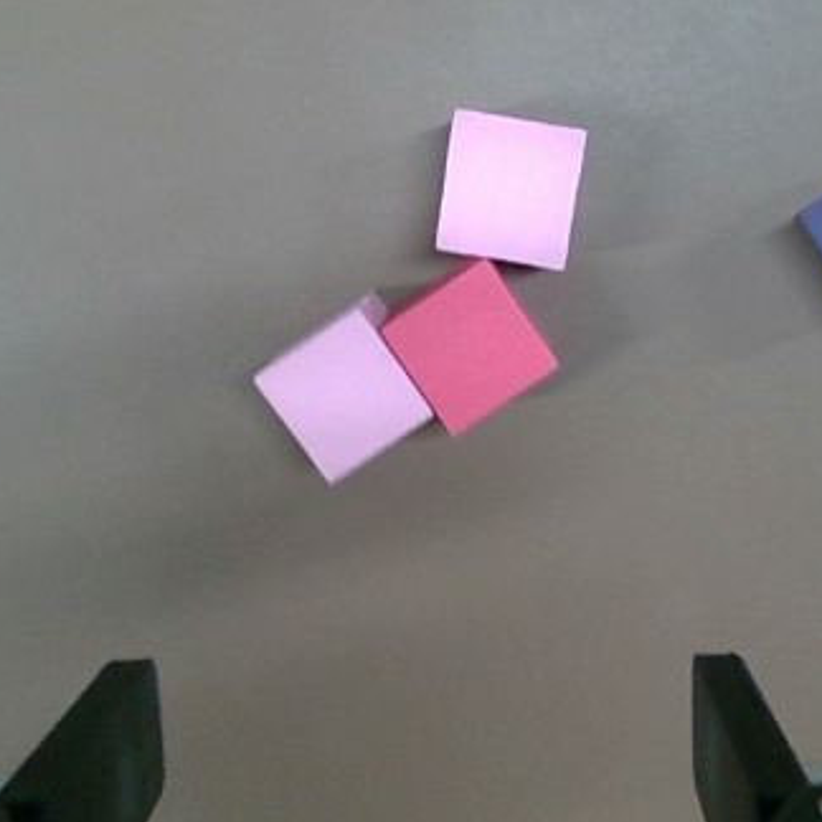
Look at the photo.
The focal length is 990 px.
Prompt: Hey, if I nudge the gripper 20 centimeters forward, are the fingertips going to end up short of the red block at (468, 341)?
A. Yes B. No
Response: A

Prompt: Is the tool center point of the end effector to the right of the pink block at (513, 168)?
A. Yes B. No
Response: B

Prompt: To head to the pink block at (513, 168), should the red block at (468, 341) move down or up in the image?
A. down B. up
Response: B

